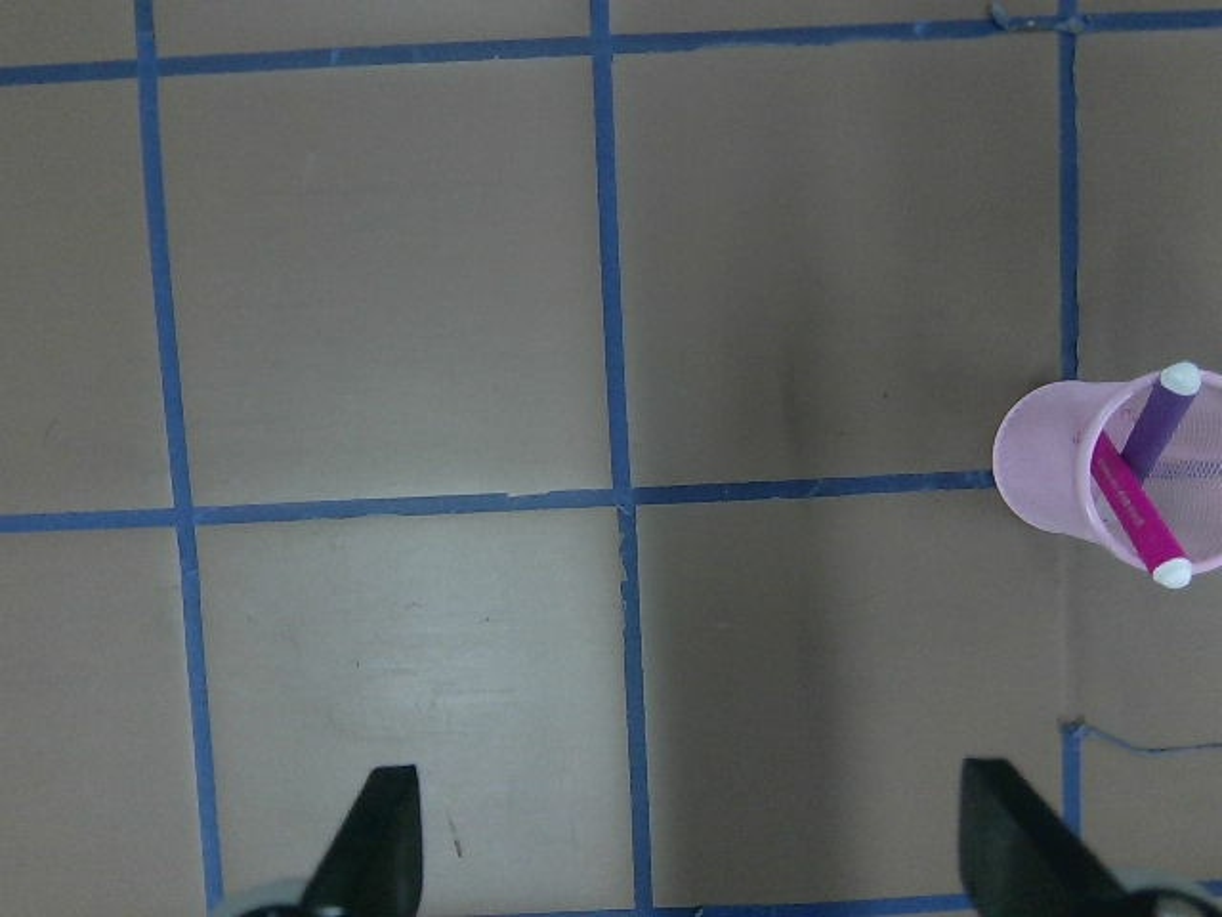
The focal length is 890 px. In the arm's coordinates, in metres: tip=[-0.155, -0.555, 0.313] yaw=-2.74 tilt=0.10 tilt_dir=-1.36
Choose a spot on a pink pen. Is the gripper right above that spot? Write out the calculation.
Pink pen: pixel (1156, 545)
Going straight down, the gripper lands at: (634, 556)
Gap right in the image: about 0.221 m
Gap up in the image: about 0.013 m
Image right, in the arm's axes = (cos(yaw), sin(yaw)) = (cos(-2.74), sin(-2.74)) = (-0.920, -0.391)
Image up, in the arm's axes = (-sin(yaw), cos(yaw)) = (0.391, -0.920)
Move = gap right * image right + gap up * image up = 0.221 * (-0.920, -0.391) + 0.013 * (0.391, -0.920) = (-0.198, -0.098) m
Goal = tip + move = (-0.155, -0.555) + (-0.198, -0.098) = (-0.353, -0.653) m
Distance to move = sqrt((-0.198)^2 + (-0.098)^2) = 0.221 m
Lined up (within 0.02 m)? 0.221 >= 0.02, so no
